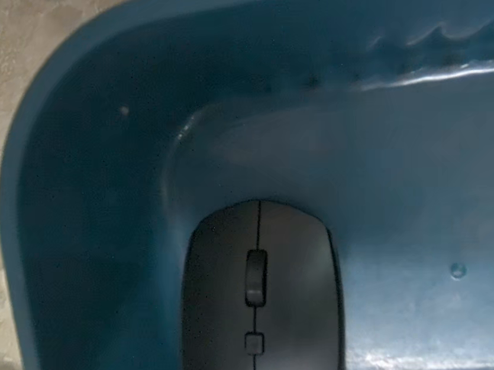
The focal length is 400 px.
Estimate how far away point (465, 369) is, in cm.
14.6
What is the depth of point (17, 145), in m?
0.086
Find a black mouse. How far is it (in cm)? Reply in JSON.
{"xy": [263, 324], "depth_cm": 12.6}
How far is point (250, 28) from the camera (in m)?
0.091
